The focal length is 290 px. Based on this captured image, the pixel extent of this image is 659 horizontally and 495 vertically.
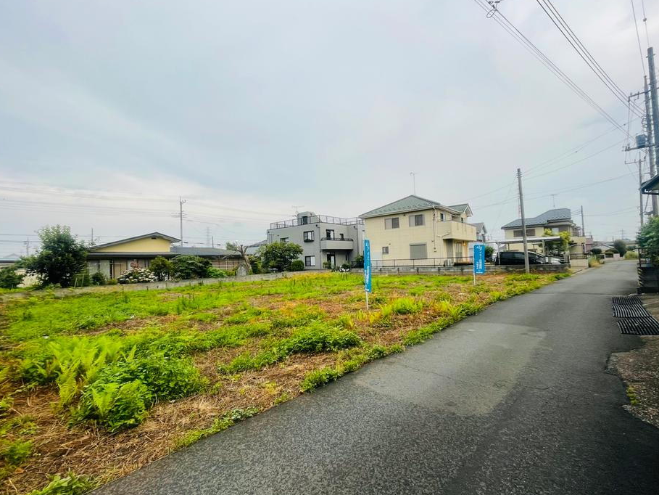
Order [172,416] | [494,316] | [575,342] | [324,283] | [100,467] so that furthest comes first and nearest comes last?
[324,283] > [494,316] > [575,342] > [172,416] > [100,467]

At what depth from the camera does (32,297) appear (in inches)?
476

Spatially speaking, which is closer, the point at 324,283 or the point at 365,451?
the point at 365,451

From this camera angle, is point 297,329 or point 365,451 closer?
point 365,451

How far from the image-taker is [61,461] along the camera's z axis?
2.29 meters

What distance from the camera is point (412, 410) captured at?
288cm

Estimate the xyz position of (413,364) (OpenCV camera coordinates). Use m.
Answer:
(1.21, 1.69, 4.17)

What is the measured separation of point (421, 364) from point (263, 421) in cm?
237

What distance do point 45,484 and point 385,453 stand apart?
2.45 metres

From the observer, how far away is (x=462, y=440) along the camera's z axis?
238 cm

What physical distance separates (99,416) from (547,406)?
173 inches

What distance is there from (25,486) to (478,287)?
1310 centimetres

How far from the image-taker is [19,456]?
7.45ft

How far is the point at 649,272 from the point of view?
9.11m

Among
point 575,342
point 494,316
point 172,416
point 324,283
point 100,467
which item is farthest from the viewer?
point 324,283

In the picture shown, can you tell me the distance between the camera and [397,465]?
83.4 inches

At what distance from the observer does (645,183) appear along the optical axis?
785 centimetres

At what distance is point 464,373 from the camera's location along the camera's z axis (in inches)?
149

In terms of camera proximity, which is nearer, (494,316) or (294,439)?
(294,439)

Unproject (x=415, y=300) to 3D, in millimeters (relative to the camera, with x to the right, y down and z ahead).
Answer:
(2486, 1569, 8467)

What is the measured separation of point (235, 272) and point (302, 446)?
69.3ft

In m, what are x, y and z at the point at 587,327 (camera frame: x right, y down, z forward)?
(5.11, 1.60, 5.75)

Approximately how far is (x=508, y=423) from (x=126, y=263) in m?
27.6
